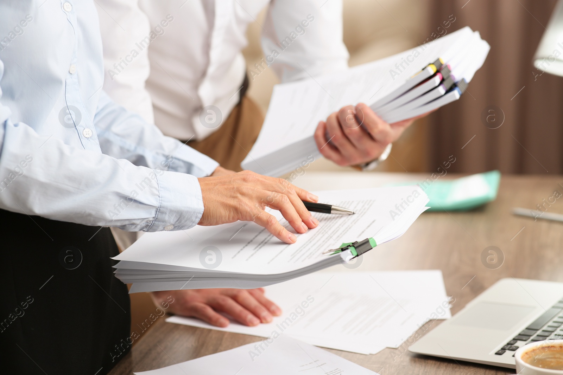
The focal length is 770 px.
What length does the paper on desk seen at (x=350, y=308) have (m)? I'd say 0.296 meters.
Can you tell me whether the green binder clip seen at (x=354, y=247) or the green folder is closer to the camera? the green binder clip
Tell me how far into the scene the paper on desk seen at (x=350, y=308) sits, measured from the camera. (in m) 0.815 meters from the camera.
